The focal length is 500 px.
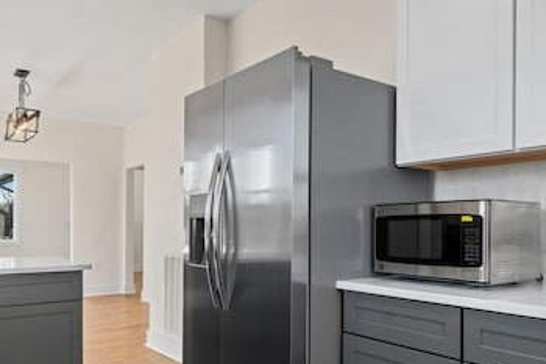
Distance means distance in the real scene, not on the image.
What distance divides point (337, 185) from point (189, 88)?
254 centimetres

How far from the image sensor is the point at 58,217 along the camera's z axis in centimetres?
842

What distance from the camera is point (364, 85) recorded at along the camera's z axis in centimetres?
217

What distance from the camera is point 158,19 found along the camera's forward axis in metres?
4.18

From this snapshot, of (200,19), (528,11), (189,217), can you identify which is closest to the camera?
(528,11)

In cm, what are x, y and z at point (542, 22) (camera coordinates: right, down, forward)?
(92, -54, 171)

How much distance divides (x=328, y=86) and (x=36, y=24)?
320 centimetres

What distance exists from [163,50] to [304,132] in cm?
319

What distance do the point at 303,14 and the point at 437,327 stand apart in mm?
2424

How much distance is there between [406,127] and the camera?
2177 millimetres

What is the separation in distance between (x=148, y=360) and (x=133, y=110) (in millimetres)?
4097

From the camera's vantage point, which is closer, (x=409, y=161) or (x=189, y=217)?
(x=409, y=161)

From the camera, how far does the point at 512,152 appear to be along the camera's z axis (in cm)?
180

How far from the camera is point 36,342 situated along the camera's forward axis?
109 inches

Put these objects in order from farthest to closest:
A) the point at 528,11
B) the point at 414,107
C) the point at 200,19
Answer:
the point at 200,19
the point at 414,107
the point at 528,11

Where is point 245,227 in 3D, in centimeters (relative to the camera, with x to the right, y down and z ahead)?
(-11, 20, 215)

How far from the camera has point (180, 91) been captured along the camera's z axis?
4436 millimetres

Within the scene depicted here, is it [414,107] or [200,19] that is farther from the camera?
[200,19]

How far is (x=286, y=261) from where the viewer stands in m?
1.93

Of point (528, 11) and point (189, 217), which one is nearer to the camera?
point (528, 11)

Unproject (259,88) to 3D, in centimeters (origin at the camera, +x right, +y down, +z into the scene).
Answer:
(-5, -38, 216)

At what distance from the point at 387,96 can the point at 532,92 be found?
2.17ft

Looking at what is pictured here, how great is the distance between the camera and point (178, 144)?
14.5 feet
